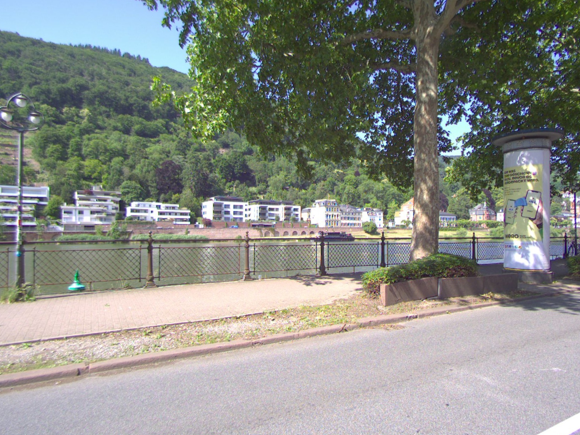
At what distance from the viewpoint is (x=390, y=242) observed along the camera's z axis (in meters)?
12.8

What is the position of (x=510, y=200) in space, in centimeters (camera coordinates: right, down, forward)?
(662, -49, 1088)

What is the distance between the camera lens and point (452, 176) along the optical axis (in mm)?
22259

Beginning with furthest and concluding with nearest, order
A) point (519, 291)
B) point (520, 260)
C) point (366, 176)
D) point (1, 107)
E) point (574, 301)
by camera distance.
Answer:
point (366, 176)
point (520, 260)
point (519, 291)
point (574, 301)
point (1, 107)

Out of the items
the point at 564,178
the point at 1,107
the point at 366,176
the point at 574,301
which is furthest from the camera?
the point at 564,178

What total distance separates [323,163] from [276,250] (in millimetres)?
9189

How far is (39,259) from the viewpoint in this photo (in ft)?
25.7

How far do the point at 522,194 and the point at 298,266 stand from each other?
22.6 feet

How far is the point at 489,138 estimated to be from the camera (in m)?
11.5

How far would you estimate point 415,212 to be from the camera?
8918 mm

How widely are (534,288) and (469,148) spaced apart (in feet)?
46.6

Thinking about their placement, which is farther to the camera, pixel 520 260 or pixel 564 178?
pixel 564 178

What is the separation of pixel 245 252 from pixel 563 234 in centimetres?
1748

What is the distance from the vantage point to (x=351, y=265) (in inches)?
474

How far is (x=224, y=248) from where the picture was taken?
9.91 metres

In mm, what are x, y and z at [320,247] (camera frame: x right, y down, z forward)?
(963, 893, 11325)

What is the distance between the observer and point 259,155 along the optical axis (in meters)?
10.1

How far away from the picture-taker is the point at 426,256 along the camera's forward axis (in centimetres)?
805

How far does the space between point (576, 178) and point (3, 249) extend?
25746 millimetres

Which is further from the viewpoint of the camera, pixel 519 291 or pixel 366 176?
pixel 366 176

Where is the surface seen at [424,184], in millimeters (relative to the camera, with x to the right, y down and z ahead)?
(3242, -759, 8794)

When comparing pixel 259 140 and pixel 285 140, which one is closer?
pixel 259 140

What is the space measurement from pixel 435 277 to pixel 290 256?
4.31 meters
